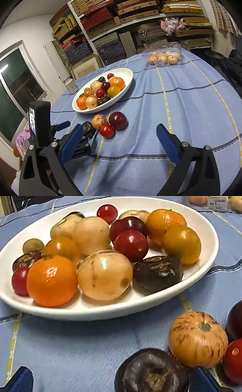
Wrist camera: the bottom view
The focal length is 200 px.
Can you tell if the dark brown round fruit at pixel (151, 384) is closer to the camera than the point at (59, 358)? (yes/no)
yes
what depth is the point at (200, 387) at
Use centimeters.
9.7
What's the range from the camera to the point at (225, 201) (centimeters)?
31.7
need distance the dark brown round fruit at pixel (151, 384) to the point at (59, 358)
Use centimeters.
7.7
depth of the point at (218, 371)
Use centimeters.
12.1
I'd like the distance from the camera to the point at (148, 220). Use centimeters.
20.7
